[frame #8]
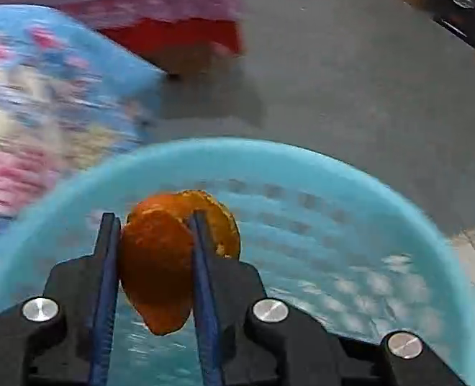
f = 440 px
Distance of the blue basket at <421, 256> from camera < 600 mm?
Yes.

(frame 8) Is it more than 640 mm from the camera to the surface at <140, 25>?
Yes.

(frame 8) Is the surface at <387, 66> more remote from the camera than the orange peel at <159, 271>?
Yes.

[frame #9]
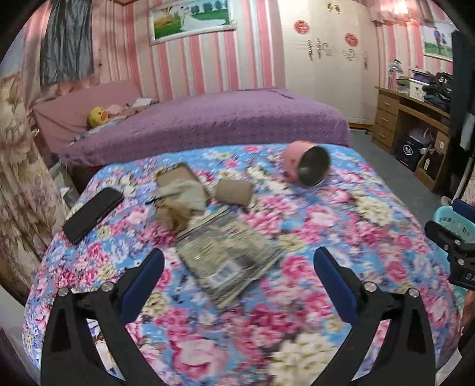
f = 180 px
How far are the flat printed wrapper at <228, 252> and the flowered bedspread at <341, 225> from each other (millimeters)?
About 162 mm.

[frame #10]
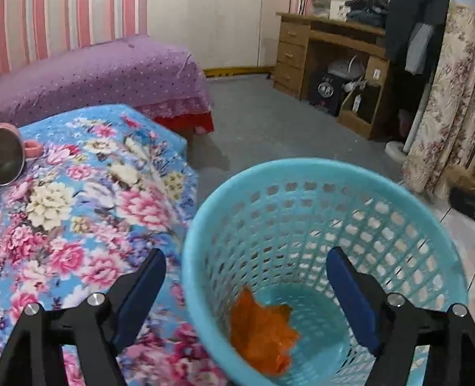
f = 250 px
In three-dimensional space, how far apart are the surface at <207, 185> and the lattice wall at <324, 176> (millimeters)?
About 800 mm.

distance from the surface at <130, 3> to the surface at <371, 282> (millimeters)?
About 3034 mm.

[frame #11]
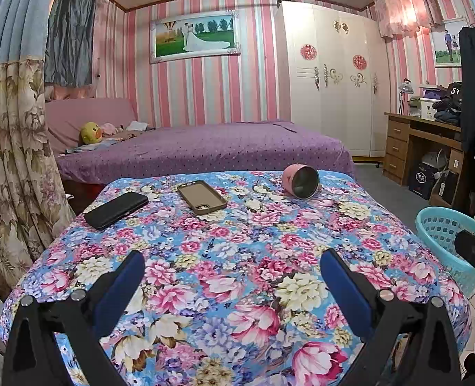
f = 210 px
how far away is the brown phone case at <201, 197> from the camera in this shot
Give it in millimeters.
About 498 mm.

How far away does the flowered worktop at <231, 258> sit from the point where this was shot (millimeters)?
About 301 mm.

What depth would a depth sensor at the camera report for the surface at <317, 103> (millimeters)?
About 2313 mm.

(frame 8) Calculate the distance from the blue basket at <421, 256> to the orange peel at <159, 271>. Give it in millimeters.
About 174 mm.

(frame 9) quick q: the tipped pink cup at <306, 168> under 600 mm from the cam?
Yes.

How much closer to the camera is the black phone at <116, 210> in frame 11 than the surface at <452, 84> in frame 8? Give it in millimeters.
925 mm.

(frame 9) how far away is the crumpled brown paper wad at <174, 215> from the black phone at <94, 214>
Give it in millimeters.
About 198 mm.

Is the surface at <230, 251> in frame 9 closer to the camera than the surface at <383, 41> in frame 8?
Yes.

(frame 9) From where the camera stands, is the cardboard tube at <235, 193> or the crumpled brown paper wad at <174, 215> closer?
The crumpled brown paper wad.

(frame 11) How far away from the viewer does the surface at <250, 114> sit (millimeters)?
About 2946 mm.

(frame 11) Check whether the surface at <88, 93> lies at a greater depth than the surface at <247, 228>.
Yes.

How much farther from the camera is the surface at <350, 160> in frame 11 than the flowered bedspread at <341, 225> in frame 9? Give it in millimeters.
906 mm.

